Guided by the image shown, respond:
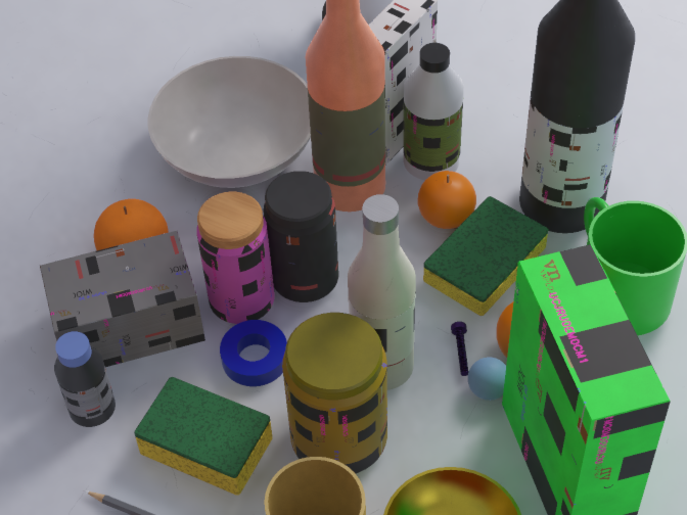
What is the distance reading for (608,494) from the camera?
1130 millimetres

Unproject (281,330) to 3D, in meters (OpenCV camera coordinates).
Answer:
(-0.061, 0.072, 1.351)

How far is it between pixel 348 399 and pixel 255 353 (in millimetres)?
206

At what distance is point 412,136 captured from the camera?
142.5 centimetres

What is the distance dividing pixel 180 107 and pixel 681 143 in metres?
0.542

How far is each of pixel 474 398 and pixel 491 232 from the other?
0.180 meters

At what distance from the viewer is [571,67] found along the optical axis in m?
1.238

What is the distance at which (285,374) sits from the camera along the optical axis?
1.172 meters

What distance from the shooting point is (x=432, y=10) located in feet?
4.590

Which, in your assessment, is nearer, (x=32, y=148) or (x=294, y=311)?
(x=294, y=311)

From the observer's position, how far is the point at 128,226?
135.1cm

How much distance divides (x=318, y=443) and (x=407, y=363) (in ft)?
0.439

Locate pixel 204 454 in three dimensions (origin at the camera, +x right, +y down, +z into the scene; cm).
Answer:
(-12.3, 17.5, 122.4)

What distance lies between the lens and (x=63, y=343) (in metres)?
1.223

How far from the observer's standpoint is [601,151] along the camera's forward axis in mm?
1330

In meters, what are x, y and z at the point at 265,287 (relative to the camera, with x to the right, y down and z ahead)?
(-0.075, 0.029, 1.328)

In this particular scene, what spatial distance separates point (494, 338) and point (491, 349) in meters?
0.014

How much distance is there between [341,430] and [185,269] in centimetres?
23.8

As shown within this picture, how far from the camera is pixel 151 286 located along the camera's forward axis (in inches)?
50.94
